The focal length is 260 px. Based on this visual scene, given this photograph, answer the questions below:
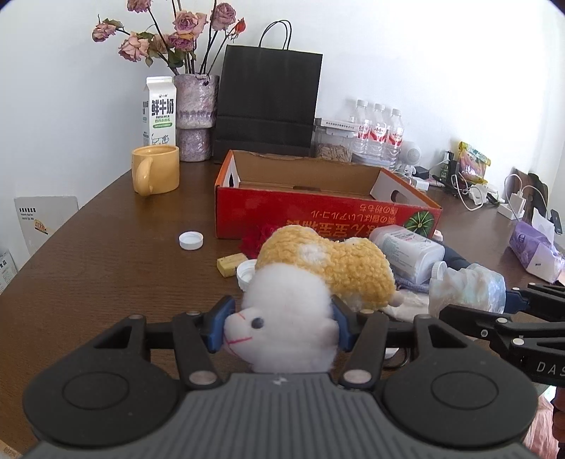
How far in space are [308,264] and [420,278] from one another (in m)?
0.183

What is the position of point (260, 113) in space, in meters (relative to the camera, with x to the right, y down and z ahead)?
(-0.051, -0.310, 0.619)

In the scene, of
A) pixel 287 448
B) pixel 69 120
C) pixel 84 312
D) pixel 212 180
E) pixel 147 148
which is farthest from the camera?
pixel 69 120

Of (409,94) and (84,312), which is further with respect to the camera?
(409,94)

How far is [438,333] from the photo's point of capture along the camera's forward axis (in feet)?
0.264

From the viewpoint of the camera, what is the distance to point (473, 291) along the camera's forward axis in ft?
0.458

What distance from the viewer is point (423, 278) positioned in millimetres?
268

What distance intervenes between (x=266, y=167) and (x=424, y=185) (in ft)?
1.634

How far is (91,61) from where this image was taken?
0.540m

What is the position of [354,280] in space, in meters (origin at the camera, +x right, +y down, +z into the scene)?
(0.045, 0.027, 0.156)

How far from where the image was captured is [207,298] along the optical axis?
0.778ft

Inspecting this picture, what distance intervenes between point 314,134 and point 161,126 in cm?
39.9

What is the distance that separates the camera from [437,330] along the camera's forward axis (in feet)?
0.266

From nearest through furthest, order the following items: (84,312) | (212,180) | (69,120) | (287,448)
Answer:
(287,448) < (84,312) < (212,180) < (69,120)

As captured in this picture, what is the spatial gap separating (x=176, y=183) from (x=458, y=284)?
1.555 feet

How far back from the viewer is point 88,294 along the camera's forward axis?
0.688 feet

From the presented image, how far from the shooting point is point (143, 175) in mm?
375

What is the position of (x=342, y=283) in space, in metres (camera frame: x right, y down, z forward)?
(0.037, 0.029, 0.154)

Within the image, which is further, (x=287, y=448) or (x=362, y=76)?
(x=362, y=76)

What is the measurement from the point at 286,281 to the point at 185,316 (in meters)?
0.058

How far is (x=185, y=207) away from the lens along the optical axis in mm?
406

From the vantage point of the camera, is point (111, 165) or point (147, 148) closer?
point (147, 148)

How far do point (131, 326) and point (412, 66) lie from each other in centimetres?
96.6
